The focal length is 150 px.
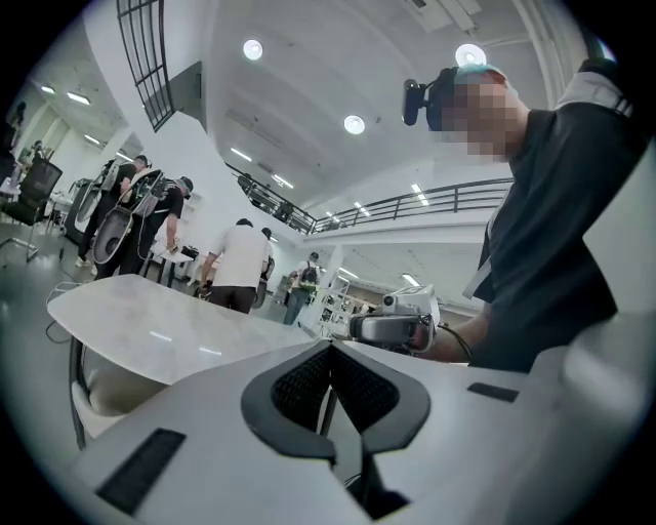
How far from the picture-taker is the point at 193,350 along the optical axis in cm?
37.3

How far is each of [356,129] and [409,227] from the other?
280.0 centimetres

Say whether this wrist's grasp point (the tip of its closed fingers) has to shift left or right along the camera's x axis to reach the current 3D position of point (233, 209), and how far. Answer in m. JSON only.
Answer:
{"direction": "left", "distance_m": 2.378}

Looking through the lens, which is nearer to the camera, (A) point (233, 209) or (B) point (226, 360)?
(B) point (226, 360)

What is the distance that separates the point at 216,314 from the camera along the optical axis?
733 mm

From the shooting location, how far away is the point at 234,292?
1365 millimetres

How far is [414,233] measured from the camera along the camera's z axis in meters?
2.58

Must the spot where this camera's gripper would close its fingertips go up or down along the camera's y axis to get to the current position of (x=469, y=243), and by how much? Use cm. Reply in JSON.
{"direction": "up", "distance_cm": 36.7}

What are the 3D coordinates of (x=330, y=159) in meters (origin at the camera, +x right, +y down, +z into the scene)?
(0.110, -3.965, 5.180)

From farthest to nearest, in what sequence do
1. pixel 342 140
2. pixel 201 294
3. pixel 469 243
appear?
1. pixel 342 140
2. pixel 469 243
3. pixel 201 294

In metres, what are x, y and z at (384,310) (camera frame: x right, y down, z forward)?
(0.101, 0.081, 0.258)

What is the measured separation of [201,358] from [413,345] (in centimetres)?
57.9

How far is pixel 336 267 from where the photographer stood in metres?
4.13

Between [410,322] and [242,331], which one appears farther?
[242,331]

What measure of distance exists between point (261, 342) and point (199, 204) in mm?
3835

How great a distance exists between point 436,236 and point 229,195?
4.54 m

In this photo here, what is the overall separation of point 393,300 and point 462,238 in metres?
2.58

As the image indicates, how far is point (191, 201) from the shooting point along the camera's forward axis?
8.846ft

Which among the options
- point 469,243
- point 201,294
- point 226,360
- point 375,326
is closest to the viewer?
point 375,326

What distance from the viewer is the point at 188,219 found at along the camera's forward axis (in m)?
2.72

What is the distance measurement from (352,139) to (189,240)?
537.9 cm

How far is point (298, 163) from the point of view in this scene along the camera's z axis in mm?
5899

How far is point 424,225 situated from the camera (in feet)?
7.86

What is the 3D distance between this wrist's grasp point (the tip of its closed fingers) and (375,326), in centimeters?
7.7

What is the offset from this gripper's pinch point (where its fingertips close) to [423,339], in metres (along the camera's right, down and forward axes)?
(0.138, 0.061, 0.089)

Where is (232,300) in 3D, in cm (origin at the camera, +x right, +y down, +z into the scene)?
(-95.0, 36.4, 137.9)

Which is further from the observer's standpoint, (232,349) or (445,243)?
(445,243)
